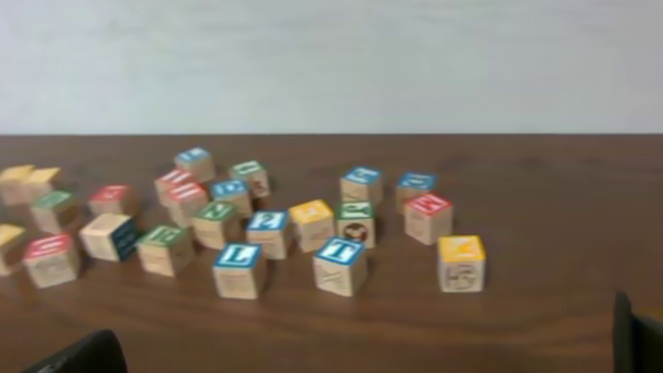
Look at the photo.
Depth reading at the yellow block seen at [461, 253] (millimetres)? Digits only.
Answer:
350
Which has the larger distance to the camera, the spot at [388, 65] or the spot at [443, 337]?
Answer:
spot at [388, 65]
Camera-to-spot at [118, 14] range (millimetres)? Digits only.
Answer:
624
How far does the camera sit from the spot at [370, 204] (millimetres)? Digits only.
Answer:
464
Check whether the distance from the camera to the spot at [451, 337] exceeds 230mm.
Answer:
yes
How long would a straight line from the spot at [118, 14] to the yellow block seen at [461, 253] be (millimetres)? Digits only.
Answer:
525
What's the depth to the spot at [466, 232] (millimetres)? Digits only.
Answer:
423
